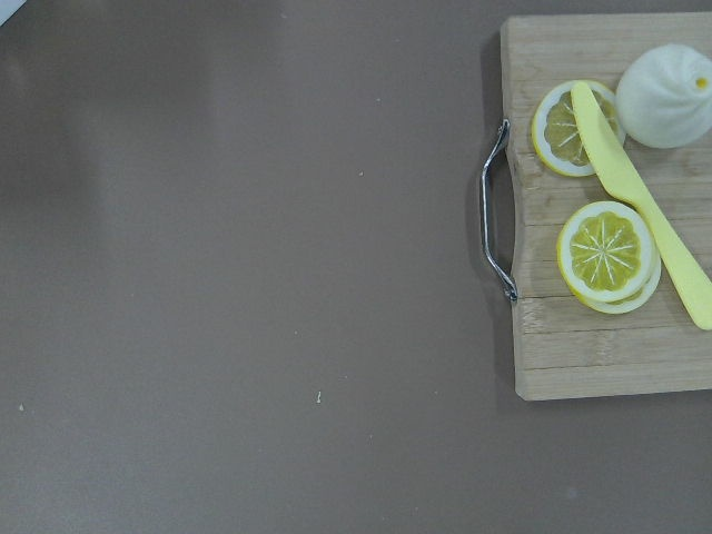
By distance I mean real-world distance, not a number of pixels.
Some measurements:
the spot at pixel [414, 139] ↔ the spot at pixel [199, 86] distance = 0.140 meters.
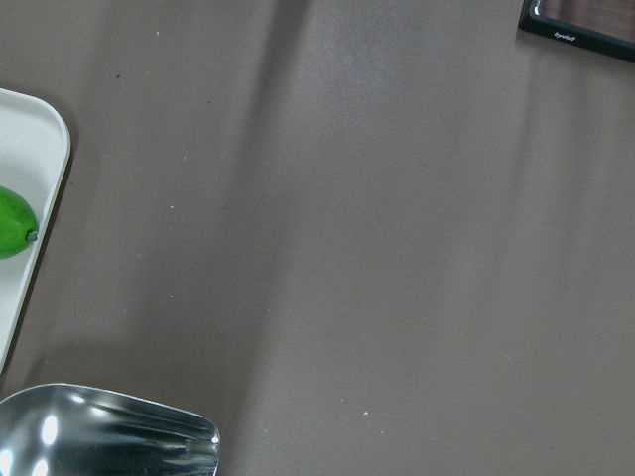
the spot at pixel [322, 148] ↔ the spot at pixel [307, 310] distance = 0.122 meters.
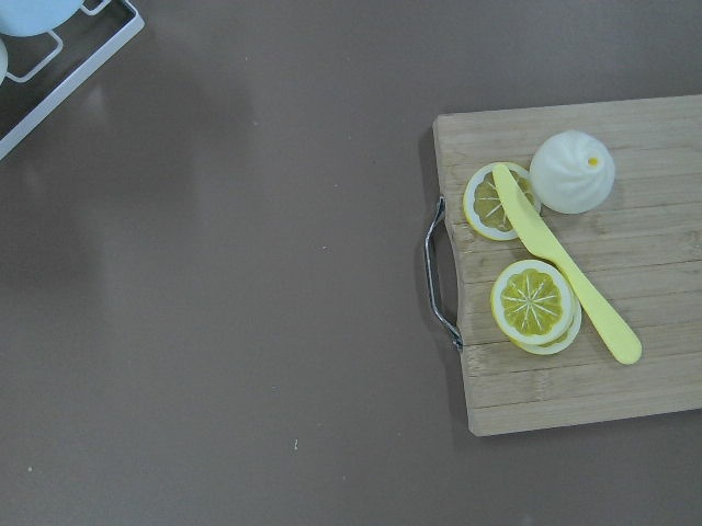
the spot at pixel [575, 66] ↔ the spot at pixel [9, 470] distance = 0.524 meters.
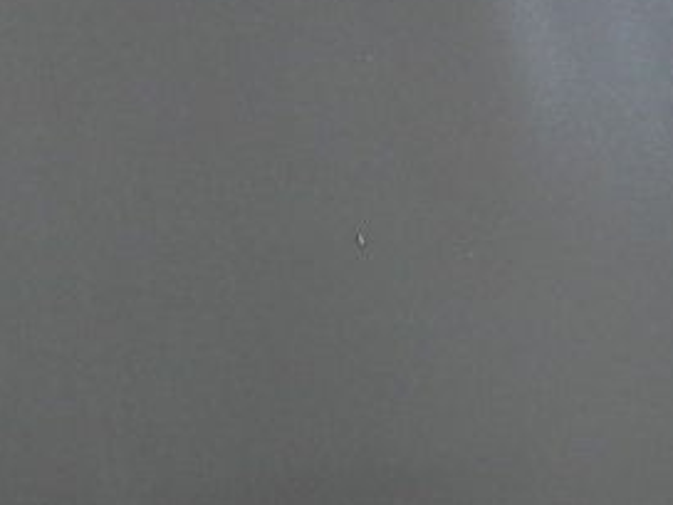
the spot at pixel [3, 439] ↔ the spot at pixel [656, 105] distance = 0.241 meters.
